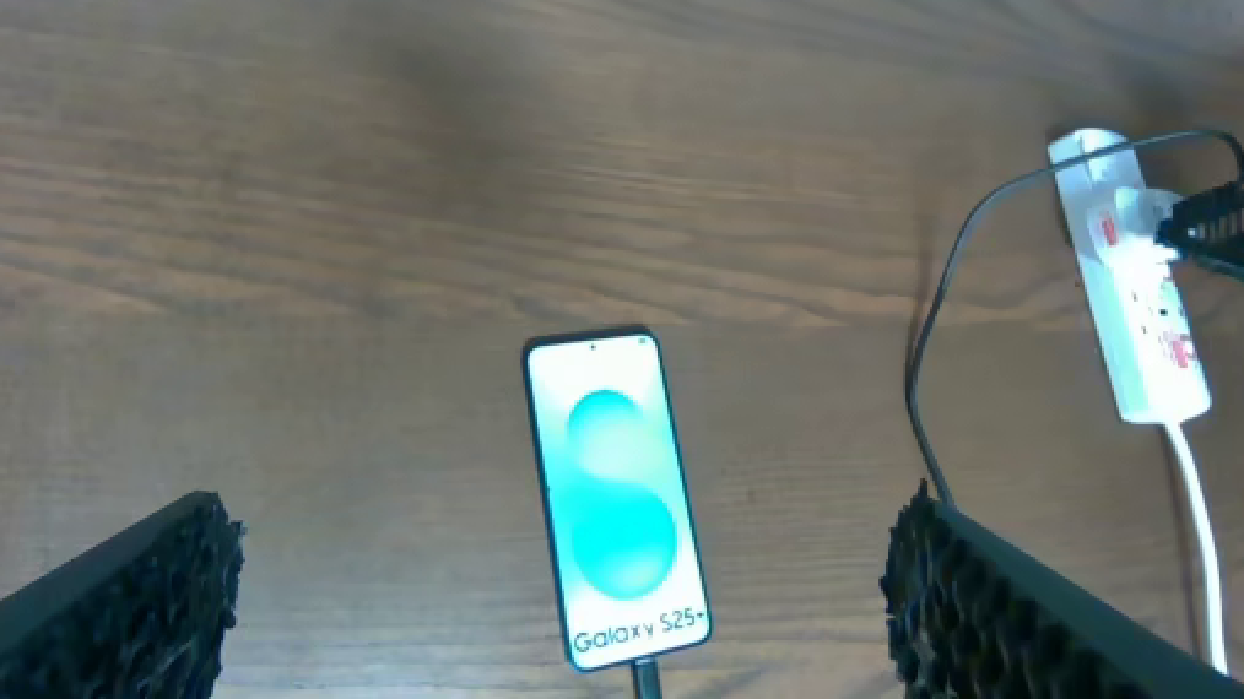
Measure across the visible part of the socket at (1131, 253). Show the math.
True span: about 18.1 cm
Edges: (1106, 159), (1176, 421)
Span in pixels = sqrt((1176 - 1106)^2 + (421 - 159)^2) = 271 px
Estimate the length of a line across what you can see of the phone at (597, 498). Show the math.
True span: about 7.4 cm
Edges: (543, 507), (684, 485)
Span in pixels = sqrt((684 - 543)^2 + (507 - 485)^2) = 143 px
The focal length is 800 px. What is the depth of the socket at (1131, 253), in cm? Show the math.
Depth = focal length * true span / span in pixels = 800 * 18.1 / 271 = 53.4 cm
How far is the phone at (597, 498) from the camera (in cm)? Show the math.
Depth = focal length * true span / span in pixels = 800 * 7.4 / 143 = 41.4 cm
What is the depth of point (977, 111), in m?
0.574
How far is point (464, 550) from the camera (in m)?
0.378
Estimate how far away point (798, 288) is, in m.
0.480
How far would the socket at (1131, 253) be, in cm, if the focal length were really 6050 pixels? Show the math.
Depth = focal length * true span / span in pixels = 6050 * 18.1 / 271 = 404.1 cm
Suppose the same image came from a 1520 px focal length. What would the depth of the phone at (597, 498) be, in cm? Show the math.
Depth = focal length * true span / span in pixels = 1520 * 7.4 / 143 = 78.7 cm
